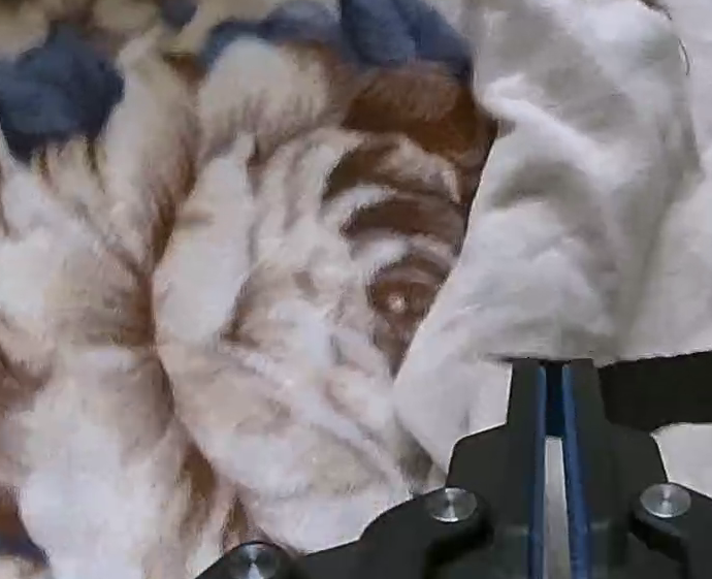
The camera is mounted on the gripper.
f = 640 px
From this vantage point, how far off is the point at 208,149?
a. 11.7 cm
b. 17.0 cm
b
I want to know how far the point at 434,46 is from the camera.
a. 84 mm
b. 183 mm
b
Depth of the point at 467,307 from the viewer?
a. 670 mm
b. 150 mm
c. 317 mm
b
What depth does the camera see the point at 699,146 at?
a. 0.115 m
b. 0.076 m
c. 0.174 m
c
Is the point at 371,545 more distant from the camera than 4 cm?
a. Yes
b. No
a
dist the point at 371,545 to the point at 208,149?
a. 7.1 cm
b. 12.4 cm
b
